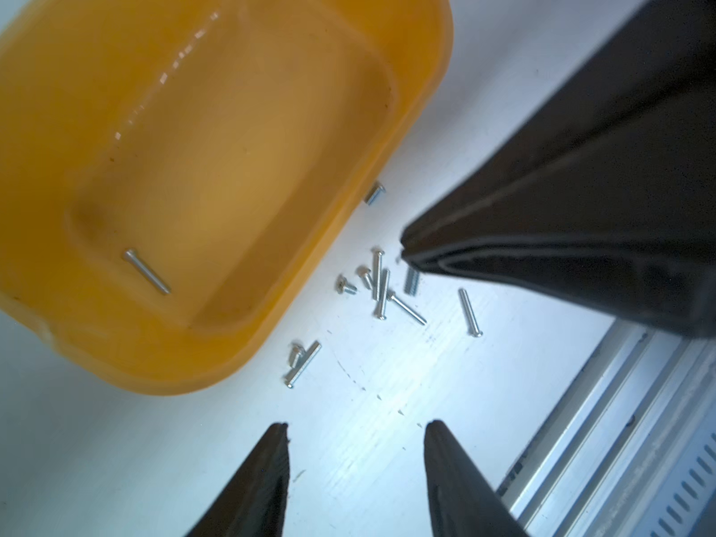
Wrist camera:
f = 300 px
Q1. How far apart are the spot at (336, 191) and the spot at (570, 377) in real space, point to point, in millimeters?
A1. 219mm

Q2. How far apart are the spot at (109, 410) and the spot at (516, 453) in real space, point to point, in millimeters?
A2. 276mm

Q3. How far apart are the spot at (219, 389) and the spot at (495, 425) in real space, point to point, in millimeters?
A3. 194mm

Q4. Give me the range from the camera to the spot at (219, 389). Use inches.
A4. 7.7in

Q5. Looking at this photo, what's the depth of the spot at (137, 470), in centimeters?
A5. 19.0cm

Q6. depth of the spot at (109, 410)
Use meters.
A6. 0.189m

